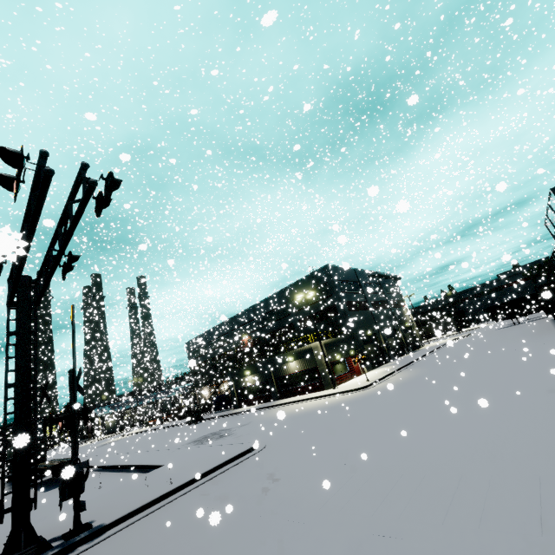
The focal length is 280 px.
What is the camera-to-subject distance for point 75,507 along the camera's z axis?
9094mm

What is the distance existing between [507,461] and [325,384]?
77.4ft

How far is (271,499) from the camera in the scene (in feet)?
25.8

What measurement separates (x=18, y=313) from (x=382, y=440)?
1413cm

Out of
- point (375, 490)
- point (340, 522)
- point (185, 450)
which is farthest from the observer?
point (185, 450)

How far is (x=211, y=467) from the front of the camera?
1194cm

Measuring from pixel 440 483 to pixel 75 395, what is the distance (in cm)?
1144

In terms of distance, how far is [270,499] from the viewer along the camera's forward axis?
790 centimetres

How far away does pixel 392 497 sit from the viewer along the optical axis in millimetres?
6195

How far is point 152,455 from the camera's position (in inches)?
786

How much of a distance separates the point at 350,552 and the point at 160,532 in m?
6.05

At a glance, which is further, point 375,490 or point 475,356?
point 475,356

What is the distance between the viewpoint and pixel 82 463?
9539 mm

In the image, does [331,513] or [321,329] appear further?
[321,329]

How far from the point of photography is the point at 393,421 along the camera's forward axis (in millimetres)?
11805

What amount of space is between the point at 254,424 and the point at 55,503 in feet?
41.8

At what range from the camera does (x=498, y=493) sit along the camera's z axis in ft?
17.2

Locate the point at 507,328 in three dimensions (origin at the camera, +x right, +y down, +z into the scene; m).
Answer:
(33.94, 7.48, 40.91)

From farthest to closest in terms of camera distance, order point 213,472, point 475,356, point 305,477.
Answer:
point 475,356 > point 213,472 > point 305,477

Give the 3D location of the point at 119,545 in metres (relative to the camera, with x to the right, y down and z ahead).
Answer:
(-4.48, 7.60, 7.86)

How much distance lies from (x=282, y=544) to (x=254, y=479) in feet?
15.3

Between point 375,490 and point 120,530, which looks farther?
point 120,530

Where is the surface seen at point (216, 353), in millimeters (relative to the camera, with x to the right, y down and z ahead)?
(-12234, 15184, 55531)
